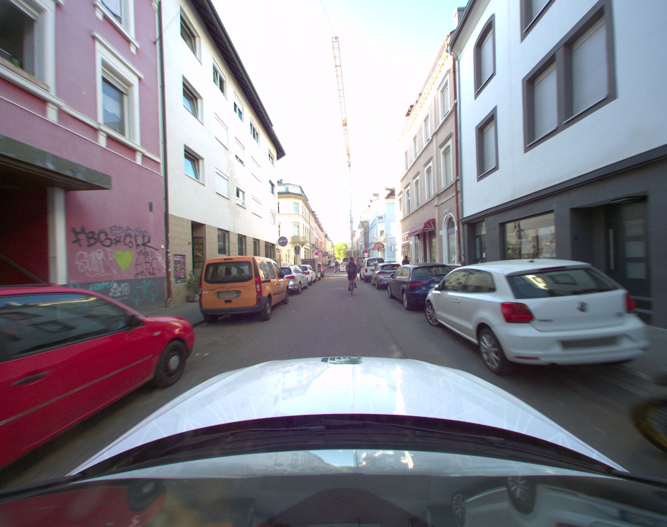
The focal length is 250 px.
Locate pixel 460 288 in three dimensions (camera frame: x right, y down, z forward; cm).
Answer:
(215, 46, 438)

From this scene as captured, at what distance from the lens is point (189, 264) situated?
1015 centimetres

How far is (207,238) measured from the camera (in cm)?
1162

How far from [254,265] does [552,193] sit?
7997mm

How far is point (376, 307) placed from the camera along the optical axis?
8.25 meters

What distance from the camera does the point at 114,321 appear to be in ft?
9.06

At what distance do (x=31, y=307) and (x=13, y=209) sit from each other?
598 centimetres

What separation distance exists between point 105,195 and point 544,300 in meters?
9.56

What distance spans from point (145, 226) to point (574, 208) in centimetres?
1202

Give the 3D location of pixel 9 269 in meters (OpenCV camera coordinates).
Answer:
(-7.19, 0.16, 5.47)

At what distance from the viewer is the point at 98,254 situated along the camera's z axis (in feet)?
20.7

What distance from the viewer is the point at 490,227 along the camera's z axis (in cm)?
938

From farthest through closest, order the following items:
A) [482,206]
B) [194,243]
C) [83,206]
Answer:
[194,243] → [482,206] → [83,206]

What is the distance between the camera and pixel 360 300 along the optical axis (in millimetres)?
9984

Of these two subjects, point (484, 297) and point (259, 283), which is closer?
point (484, 297)

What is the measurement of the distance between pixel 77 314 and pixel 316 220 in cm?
5931

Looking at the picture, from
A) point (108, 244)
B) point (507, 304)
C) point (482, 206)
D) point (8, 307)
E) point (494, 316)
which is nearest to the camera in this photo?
point (8, 307)

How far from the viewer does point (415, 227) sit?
54.1ft

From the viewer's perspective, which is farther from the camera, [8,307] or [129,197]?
[129,197]

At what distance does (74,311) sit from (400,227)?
2326 centimetres

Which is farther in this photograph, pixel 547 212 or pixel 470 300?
pixel 547 212

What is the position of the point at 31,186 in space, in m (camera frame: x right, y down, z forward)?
(-6.59, -1.60, 5.35)

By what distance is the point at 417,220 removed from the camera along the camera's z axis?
1841 centimetres
